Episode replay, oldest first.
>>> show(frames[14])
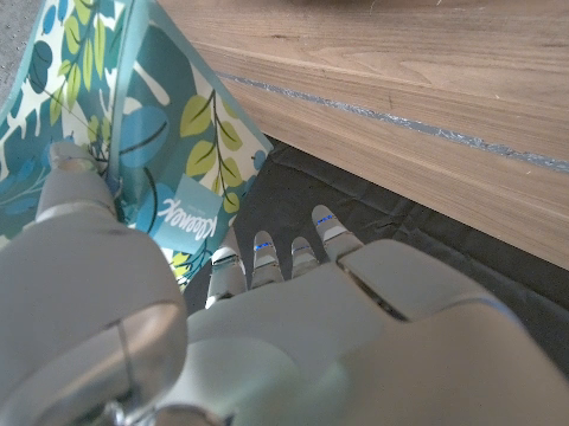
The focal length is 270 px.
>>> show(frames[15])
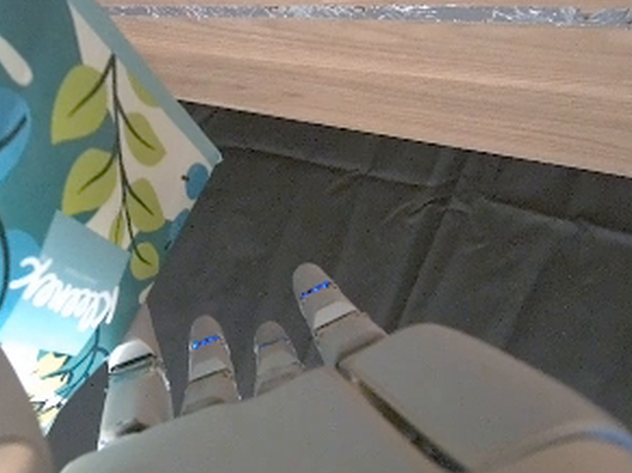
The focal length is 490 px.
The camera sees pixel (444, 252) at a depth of 62.9 cm.
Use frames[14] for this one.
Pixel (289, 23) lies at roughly 34.9 cm from the camera.
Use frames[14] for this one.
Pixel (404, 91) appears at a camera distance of 33.7 cm.
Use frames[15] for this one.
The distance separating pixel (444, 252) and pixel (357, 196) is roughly 12.5 cm.
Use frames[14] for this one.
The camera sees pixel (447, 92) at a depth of 30.2 cm.
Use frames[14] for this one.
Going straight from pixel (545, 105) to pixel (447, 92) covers 7.7 cm.
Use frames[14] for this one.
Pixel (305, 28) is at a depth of 34.0 cm.
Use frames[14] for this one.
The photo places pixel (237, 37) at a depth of 45.2 cm.
